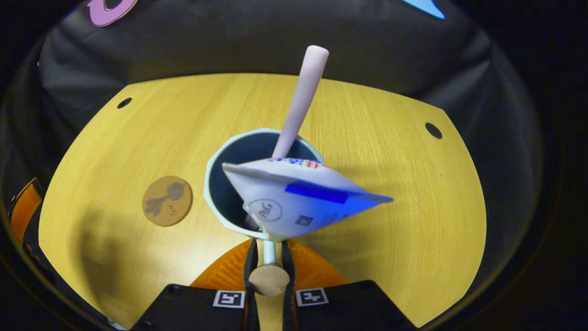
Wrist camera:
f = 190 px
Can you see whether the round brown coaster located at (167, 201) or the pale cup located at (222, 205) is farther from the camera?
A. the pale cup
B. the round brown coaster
B.
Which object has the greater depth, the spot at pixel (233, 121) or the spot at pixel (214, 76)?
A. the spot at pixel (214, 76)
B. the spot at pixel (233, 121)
A.
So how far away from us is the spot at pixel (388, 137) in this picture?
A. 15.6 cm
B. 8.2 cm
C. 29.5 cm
C.
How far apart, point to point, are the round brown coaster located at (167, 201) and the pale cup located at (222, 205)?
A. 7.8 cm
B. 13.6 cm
B.
